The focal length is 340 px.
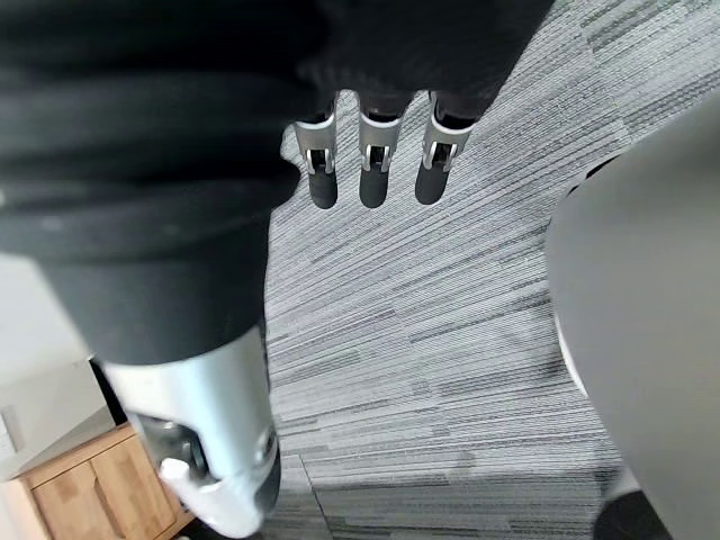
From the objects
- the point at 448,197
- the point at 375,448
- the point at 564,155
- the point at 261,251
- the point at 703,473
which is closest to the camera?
the point at 261,251

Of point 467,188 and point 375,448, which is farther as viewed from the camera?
point 375,448

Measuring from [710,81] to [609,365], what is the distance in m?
0.51

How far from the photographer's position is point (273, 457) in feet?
0.30

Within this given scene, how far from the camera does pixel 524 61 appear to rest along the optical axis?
49.8 cm

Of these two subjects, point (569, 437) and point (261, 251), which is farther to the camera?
point (569, 437)

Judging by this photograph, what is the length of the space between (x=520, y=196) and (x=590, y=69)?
18.5 centimetres

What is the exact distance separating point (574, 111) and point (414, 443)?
2.151 ft

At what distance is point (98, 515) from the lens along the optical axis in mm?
840

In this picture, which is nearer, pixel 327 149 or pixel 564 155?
pixel 327 149

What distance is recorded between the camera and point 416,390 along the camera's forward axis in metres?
0.70

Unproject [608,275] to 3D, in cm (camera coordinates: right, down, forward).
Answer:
(11.9, -0.4, 15.7)

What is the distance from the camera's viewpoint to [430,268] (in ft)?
2.08

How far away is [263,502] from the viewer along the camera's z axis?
95 millimetres

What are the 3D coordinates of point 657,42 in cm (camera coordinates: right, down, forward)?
(39.6, -31.2, 42.6)

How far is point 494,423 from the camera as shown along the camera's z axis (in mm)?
625

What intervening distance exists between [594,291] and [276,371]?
2.722 ft

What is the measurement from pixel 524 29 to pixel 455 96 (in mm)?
26

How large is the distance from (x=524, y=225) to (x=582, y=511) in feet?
1.61

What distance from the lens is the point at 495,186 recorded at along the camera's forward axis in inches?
21.66

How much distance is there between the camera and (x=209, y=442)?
7.1 centimetres

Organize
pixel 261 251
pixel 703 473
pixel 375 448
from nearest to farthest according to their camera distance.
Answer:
pixel 261 251
pixel 703 473
pixel 375 448

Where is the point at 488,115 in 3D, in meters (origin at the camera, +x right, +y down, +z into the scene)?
(0.217, -0.264, 0.535)
